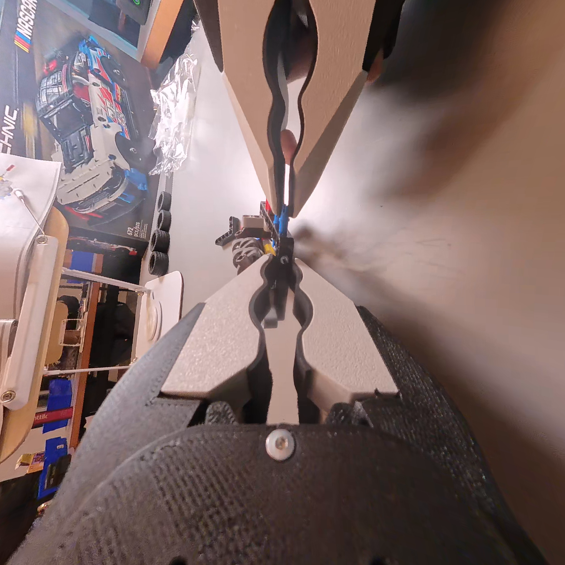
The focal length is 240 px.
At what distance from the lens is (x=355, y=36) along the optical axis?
0.290 feet

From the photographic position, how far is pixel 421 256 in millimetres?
126

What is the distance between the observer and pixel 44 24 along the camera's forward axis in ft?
1.369

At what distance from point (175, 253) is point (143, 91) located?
405 mm

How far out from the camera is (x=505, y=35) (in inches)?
4.36

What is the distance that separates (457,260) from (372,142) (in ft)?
0.309

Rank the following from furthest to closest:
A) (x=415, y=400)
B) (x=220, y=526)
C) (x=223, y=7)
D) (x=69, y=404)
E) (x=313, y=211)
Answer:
1. (x=69, y=404)
2. (x=313, y=211)
3. (x=223, y=7)
4. (x=415, y=400)
5. (x=220, y=526)

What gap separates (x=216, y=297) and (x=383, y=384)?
6.8 cm

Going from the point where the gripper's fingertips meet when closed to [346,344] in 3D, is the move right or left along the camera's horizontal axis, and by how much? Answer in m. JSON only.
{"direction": "right", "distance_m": 0.021}

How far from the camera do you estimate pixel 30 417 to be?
274 millimetres

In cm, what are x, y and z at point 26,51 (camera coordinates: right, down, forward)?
(-43.8, -39.4, 40.5)

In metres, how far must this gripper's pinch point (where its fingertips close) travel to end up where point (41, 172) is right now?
0.442

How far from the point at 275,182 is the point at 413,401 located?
10.4cm

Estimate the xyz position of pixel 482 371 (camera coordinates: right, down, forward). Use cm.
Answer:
(8.6, 3.8, 10.2)

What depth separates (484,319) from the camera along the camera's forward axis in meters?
0.104

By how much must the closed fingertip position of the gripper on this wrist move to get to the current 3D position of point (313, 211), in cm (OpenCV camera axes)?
(2.4, -4.1, 3.4)

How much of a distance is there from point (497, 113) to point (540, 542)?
17.3 centimetres

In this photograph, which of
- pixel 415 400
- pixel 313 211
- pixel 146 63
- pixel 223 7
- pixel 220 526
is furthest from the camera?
pixel 146 63

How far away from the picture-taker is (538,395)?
9.0 centimetres

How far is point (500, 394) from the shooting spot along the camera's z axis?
97mm

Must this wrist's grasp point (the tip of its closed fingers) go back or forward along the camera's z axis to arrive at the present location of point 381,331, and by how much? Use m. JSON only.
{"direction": "back", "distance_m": 0.069}

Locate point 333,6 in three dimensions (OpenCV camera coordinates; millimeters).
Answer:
(19, -101, 86)

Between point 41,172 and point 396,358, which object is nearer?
point 396,358

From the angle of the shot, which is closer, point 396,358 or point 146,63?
point 396,358

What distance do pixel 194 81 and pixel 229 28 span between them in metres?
0.446

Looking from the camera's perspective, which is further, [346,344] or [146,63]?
[146,63]

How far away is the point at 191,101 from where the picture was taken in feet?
1.407
